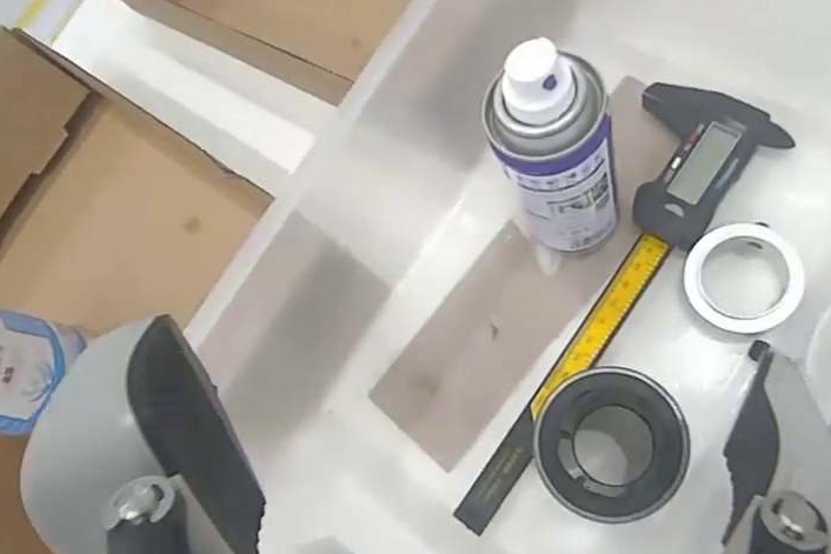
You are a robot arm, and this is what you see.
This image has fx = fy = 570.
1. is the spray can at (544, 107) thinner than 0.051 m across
Yes
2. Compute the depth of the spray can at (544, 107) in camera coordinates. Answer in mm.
~179 mm
